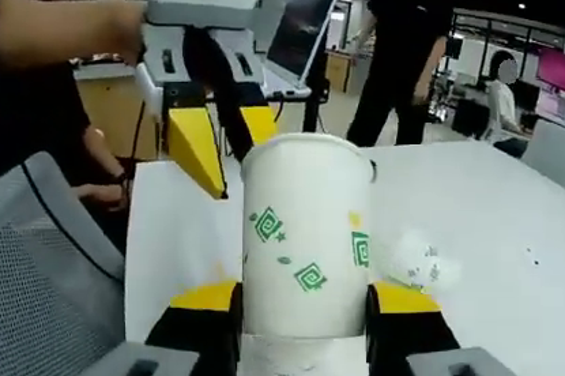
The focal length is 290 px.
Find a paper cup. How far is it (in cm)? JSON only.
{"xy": [308, 183], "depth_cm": 10.9}
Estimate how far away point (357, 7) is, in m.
5.22
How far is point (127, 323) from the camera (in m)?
0.21
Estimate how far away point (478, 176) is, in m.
0.67
